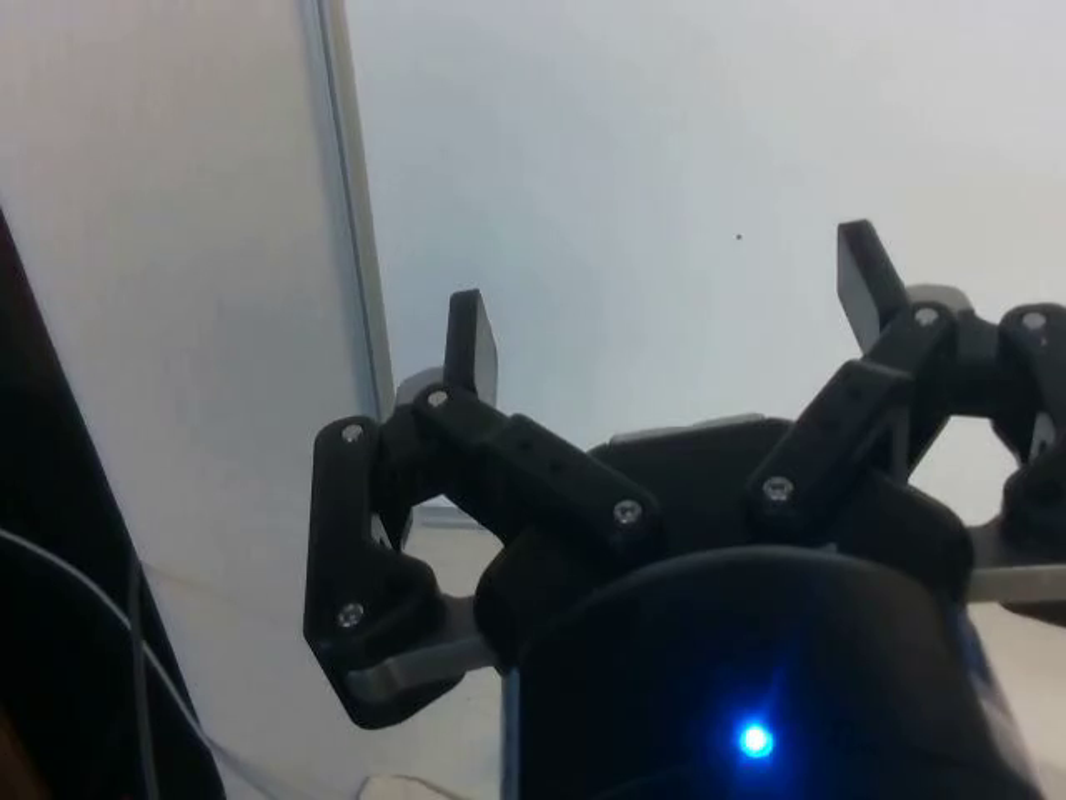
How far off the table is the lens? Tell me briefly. The camera is at 41.4 cm.
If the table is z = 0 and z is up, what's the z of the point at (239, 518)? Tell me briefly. It's 0.0 cm up.
